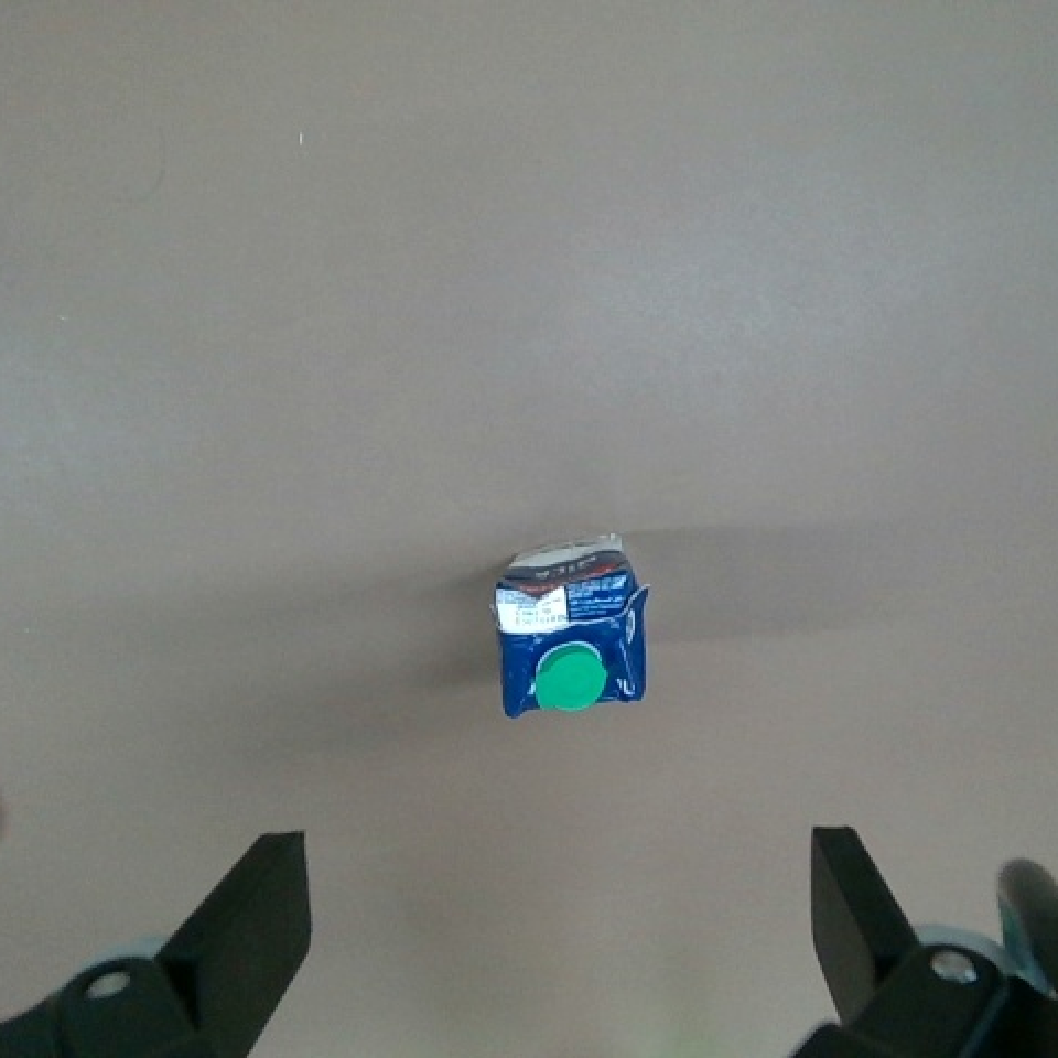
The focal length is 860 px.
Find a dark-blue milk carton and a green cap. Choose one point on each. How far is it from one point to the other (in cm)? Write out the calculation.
Dark-blue milk carton: at (569, 600), depth ≈ 40.4 cm
Green cap: at (569, 684), depth ≈ 40.6 cm
Gap in the image plane ≈ 4.0 cm
Depth gap = 40.6 − 40.4 = 0.2 cm
Distance = √(gap in the image plane² + depth gap²) = √(4.0² + 0.2²) = 4.0 cm
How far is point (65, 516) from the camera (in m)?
0.60
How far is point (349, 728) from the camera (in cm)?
62.2
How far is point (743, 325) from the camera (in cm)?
58.1
